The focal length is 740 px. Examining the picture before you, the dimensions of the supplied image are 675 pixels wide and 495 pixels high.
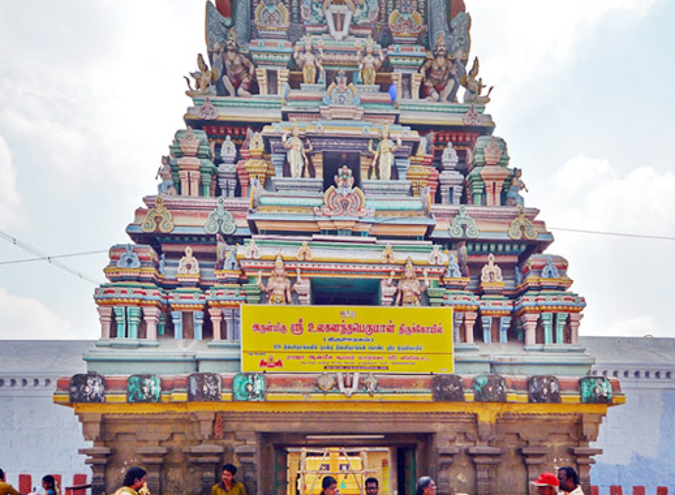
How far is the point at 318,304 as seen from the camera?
526 inches

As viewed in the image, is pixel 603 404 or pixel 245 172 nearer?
pixel 603 404

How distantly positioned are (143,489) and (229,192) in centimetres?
779

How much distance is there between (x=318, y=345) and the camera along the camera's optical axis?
11152 millimetres

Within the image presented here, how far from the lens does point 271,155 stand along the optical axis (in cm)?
1439

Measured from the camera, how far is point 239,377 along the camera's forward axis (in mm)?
10841

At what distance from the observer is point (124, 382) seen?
35.6 ft

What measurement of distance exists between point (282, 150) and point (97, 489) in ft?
22.2

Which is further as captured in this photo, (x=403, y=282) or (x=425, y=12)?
(x=425, y=12)

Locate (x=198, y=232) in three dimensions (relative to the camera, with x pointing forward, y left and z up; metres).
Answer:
(13.30, 2.48, 0.27)

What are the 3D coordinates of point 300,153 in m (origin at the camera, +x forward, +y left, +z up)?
(13.77, 0.69, 1.76)

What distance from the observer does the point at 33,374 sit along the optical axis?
15560 millimetres

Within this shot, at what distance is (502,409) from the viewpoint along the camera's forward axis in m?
11.3

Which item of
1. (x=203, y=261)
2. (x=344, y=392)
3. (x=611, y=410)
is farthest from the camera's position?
(x=611, y=410)

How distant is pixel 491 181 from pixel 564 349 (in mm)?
3835

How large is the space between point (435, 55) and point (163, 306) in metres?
8.06

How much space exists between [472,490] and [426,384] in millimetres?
1737

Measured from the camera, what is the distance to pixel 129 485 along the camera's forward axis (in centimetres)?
733

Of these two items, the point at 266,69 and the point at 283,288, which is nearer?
the point at 283,288

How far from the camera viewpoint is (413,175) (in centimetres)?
1427

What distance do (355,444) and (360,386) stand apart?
1.96m

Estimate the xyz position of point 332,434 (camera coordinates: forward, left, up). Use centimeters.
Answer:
(1122, 7, -282)

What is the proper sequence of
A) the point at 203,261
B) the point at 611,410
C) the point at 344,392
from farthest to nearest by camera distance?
1. the point at 611,410
2. the point at 203,261
3. the point at 344,392
